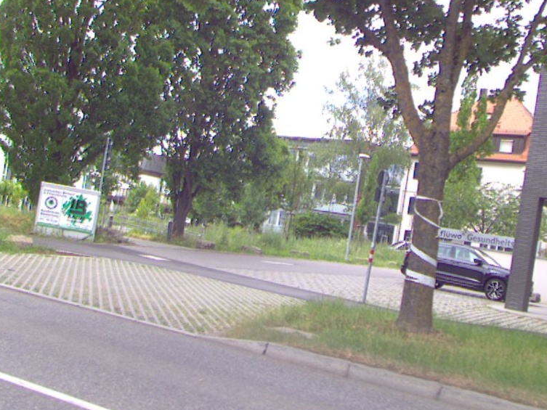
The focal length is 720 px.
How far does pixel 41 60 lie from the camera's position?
21.8m

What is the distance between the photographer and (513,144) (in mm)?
62052

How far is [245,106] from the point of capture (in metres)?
25.7

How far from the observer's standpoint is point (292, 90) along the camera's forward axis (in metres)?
27.1

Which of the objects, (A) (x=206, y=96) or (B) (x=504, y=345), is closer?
(B) (x=504, y=345)

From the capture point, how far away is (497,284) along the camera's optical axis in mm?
23062

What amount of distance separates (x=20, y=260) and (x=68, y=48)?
33.4 feet

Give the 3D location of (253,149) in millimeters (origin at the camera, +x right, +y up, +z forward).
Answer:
(-743, 2032, 27301)

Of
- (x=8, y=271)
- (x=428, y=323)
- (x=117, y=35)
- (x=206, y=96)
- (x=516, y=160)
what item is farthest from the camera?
(x=516, y=160)

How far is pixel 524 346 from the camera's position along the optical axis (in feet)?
31.6

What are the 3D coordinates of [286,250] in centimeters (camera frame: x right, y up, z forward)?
(57, -198, 3189)

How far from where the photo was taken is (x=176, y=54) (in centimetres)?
2549

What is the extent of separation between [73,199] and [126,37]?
16.5ft

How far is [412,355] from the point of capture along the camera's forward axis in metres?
7.98

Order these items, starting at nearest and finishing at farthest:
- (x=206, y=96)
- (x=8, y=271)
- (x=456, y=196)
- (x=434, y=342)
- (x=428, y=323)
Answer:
1. (x=434, y=342)
2. (x=428, y=323)
3. (x=8, y=271)
4. (x=206, y=96)
5. (x=456, y=196)

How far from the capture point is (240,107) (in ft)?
83.9

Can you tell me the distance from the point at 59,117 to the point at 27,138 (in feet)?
5.85

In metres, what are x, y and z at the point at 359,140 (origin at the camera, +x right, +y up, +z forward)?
(6.56, 4.74, 55.15)

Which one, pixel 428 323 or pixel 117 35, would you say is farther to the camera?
pixel 117 35

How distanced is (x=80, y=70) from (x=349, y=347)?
16041 mm

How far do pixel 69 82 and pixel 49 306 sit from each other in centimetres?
1347

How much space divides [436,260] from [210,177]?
18.3 meters
